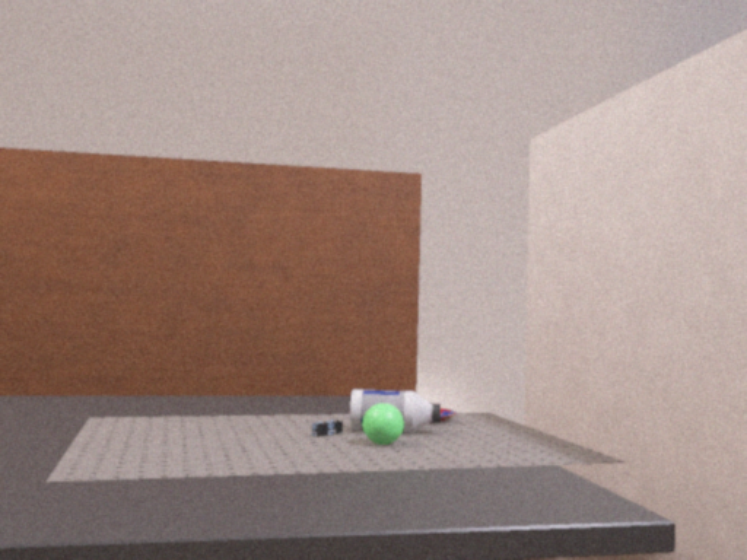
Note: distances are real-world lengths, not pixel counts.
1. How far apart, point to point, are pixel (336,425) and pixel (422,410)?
130 millimeters.
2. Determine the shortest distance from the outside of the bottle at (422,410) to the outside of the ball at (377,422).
46 millimeters.
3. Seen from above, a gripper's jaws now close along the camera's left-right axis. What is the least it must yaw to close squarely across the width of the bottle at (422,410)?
85 degrees.
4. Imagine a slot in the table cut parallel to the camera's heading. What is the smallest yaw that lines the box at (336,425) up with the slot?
43 degrees.
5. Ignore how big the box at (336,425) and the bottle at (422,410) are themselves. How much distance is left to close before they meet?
11 millimeters.
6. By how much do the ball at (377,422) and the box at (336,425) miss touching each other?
70 millimeters.
